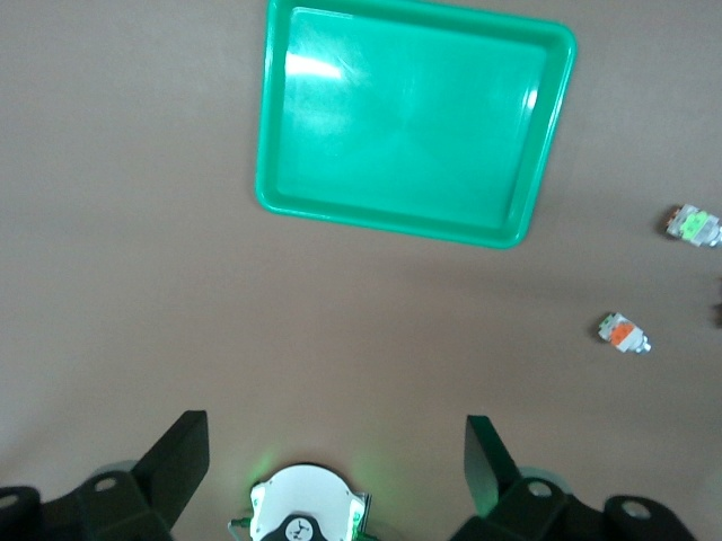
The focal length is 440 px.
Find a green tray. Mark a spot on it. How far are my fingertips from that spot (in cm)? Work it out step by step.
Where the fingertips would meet: at (337, 440), depth ~ 16.4 cm
Green tray: at (412, 124), depth ~ 52.1 cm
Ahead = object depth - fingertip depth = 52.1 - 16.4 = 35.7 cm
Right of the fingertips ~ 6.7 cm
Down from the fingertips ~ -24.2 cm
Distance = sqrt(ahead**2 + right**2 + down**2) = sqrt(35.7**2 + 6.7**2 + (-24.2)**2) = 43.6 cm
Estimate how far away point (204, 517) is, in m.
0.754
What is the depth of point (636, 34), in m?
0.480
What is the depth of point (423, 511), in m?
0.730
